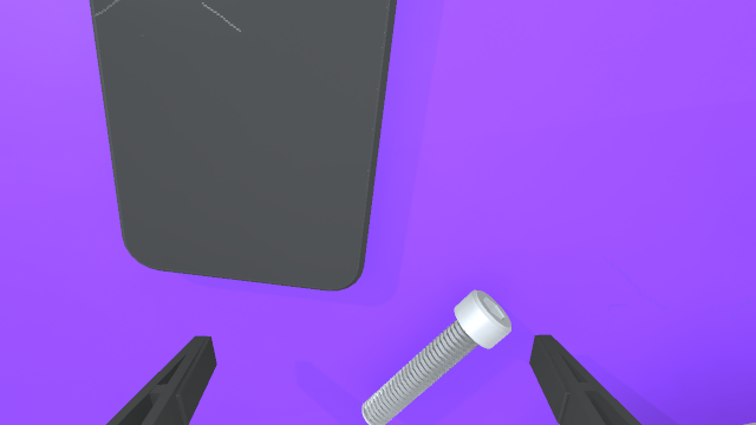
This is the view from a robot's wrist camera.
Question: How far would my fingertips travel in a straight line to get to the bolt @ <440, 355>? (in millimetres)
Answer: 21

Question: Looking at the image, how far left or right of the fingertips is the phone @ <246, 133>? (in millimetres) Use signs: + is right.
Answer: -32

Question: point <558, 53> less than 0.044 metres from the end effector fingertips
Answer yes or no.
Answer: No.

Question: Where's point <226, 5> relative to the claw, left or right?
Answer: left

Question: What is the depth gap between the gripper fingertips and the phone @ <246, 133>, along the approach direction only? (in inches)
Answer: 0.4

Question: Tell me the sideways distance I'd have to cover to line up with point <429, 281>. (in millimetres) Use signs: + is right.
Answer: 17

